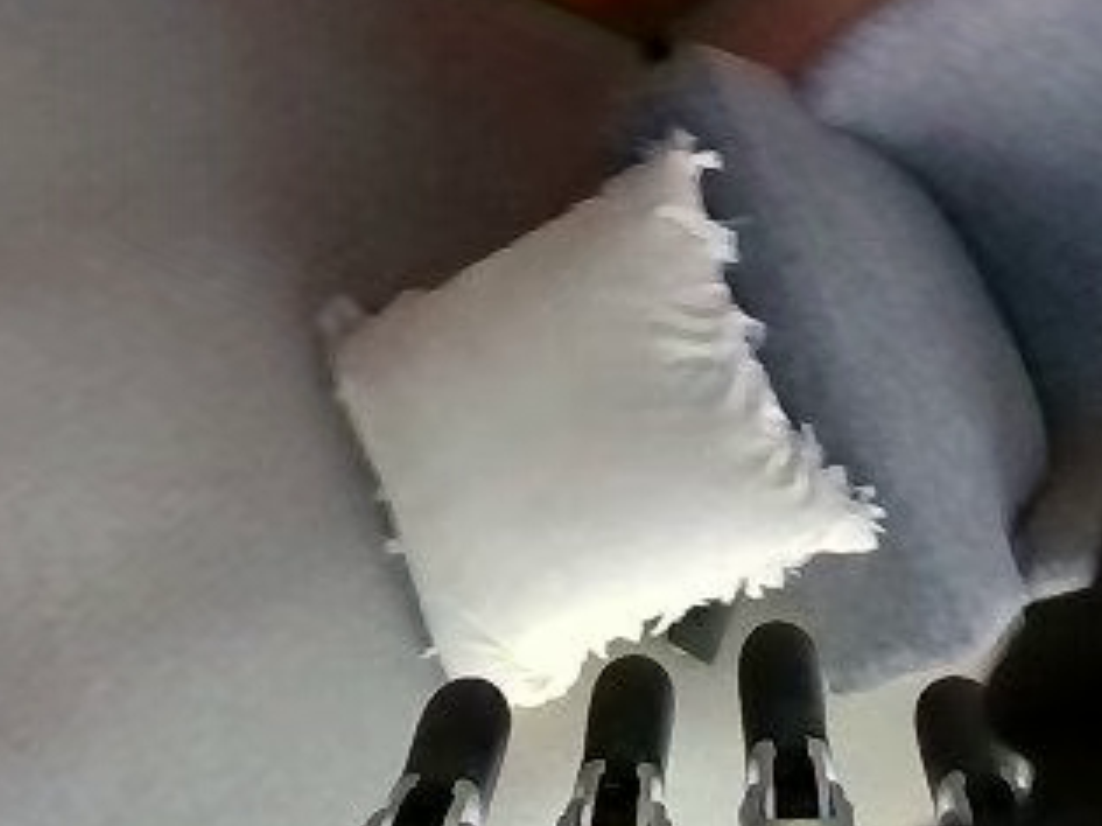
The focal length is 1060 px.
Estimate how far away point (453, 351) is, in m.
0.863
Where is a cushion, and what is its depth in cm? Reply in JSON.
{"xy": [589, 460], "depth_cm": 81.5}
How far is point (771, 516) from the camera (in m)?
0.817
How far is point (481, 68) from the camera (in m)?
1.312
